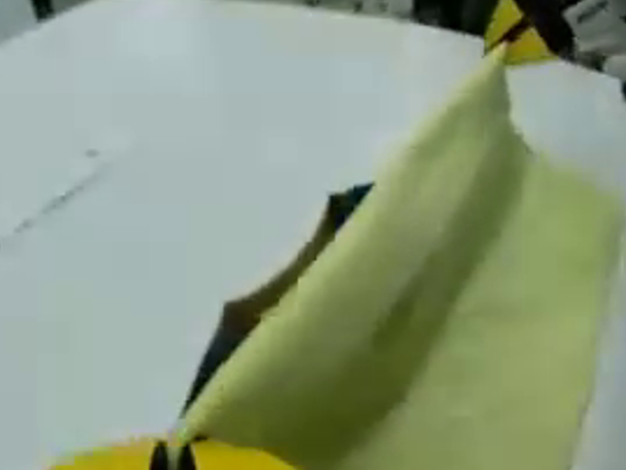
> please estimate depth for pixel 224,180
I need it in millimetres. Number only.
395
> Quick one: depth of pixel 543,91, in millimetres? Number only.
515
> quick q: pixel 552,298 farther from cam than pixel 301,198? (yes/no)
no
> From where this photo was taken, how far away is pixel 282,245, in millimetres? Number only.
336
